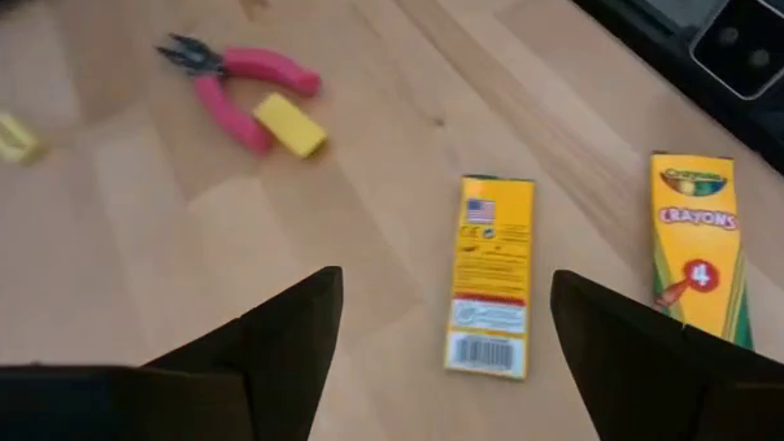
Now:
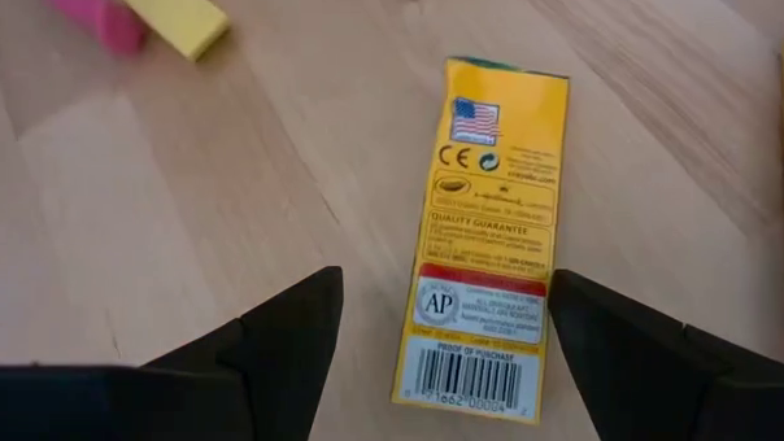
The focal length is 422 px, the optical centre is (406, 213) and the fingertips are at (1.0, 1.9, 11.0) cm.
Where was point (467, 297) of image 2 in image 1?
[481, 309]
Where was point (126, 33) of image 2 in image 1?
[261, 140]
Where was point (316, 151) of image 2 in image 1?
[383, 218]
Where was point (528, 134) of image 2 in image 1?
[511, 216]
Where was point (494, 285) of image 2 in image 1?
[495, 301]
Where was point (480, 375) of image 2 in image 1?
[491, 352]
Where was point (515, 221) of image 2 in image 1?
[506, 265]
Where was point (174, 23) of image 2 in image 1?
[291, 135]
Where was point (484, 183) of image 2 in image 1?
[487, 245]
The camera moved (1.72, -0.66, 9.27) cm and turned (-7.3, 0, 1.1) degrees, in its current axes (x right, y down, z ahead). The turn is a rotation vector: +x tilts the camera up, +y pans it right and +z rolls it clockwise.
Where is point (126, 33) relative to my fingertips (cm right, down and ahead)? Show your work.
Match in image 1: (261, 140)
Lens distortion: small
With the camera's turn undone = (261, 140) rotated by (7.3, 0, -1.1) degrees = (255, 86)
Disparity in x = 255 - 126 = 129 px
Pixels from centre = 255 - 406 = -151 px
Depth = (focal length * move right - pixels from centre * move ahead) / disparity = (422 * 1.72 - (-151) * 9.27) / 129 = (725.84 - (-1399.77)) / 129 = 2125.61 / 129 = 16.5 cm
Right of the camera: about -11.1 cm
Down from the camera: about -7.2 cm
From the fingertips = (right, down, depth) - fingertips = (-11.1, -7.2, 16.5) - (1.0, 1.9, 11.0) = (-12.1, -9.1, 5.5) cm
Between the fingers? no
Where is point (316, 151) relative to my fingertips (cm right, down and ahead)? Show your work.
Match in image 1: (383, 218)
Lens distortion: small
With the camera's turn undone = (383, 218) rotated by (7.3, 0, -1.1) degrees = (382, 164)
Disparity in x = 382 - 316 = 66 px
Pixels from centre = 382 - 406 = -24 px
Depth = (focal length * move right - pixels from centre * move ahead) / disparity = (422 * 1.72 - (-24) * 9.27) / 66 = (725.84 - (-222.48)) / 66 = 948.32 / 66 = 14.4 cm
Right of the camera = (x - centre x) * depth / focal length = (316 - 406) * 14.4 / 422 = -3.1 cm
Down from the camera = (y - centre y) * depth / focal length = (151 - 213) * 14.4 / 422 = -2.1 cm
From the fingertips = (right, down, depth) - fingertips = (-3.1, -2.1, 14.4) - (1.0, 1.9, 11.0) = (-4.1, -4.0, 3.4) cm
Between the fingers? no
